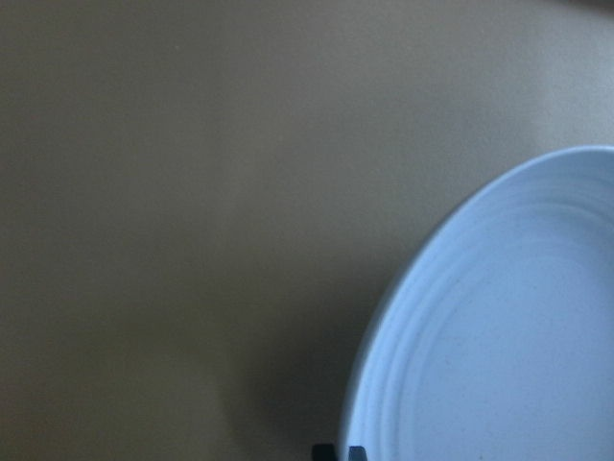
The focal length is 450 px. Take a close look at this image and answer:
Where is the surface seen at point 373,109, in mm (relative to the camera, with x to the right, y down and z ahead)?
(33, -62, 224)

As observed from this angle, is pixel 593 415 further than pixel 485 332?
Yes

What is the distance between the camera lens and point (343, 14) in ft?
0.724

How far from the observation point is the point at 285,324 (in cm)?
21.0

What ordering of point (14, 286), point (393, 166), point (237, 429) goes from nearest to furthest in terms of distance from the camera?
point (14, 286), point (237, 429), point (393, 166)

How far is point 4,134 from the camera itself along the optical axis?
0.585 feet

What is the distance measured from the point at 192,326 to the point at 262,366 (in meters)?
0.037

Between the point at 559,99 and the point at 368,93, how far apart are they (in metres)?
0.121

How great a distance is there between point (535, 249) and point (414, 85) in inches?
3.98

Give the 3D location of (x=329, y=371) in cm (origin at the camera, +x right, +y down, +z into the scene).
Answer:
(1.1, 6.7, 21.6)

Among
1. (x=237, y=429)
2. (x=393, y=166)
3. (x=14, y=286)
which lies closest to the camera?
(x=14, y=286)

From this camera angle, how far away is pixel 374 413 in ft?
0.534

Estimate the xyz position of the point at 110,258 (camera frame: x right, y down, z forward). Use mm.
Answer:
(-83, 11, 189)

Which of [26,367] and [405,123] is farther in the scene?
[405,123]

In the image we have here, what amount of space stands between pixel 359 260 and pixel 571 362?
108 mm

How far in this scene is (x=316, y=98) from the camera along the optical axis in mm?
216

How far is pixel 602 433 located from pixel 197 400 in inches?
7.61

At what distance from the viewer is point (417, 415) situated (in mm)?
174

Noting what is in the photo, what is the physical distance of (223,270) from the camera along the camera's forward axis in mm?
202

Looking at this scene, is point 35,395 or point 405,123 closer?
point 35,395

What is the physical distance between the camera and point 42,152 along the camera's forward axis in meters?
0.182

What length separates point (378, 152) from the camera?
8.84 inches
